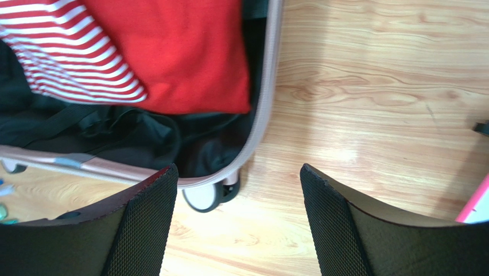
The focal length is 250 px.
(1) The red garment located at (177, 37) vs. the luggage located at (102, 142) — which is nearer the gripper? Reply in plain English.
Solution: For the red garment located at (177, 37) versus the luggage located at (102, 142), the item nearer the tool tip is the red garment.
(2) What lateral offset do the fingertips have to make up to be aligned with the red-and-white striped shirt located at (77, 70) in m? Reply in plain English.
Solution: To be in line with the red-and-white striped shirt, the fingertips should slide 0.168m to the left.
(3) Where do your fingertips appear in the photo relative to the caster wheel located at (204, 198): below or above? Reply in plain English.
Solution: In the photo, the fingertips are above the caster wheel located at (204, 198).
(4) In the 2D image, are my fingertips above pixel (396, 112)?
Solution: No.
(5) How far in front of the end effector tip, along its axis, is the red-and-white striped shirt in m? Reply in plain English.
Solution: The forward distance from the fingertips along the approach axis to the red-and-white striped shirt is 0.130m.
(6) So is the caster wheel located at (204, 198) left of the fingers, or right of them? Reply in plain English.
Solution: Relative to the end effector, the caster wheel located at (204, 198) falls on the left.
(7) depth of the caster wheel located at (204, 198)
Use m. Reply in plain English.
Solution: The estimated depth of the caster wheel located at (204, 198) from the camera is 0.256m.
